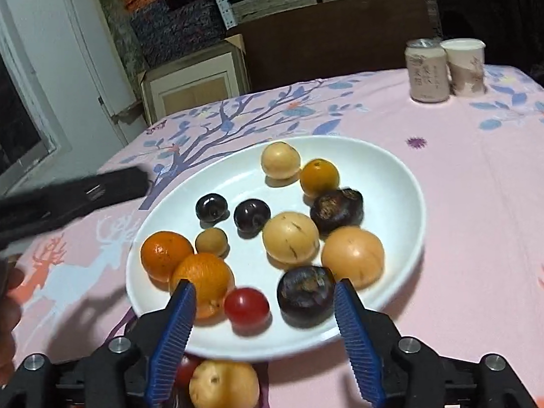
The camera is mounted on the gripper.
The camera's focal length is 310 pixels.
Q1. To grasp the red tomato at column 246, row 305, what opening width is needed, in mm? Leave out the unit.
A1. 29

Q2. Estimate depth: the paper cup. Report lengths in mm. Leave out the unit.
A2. 337

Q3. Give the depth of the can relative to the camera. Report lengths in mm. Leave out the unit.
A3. 364

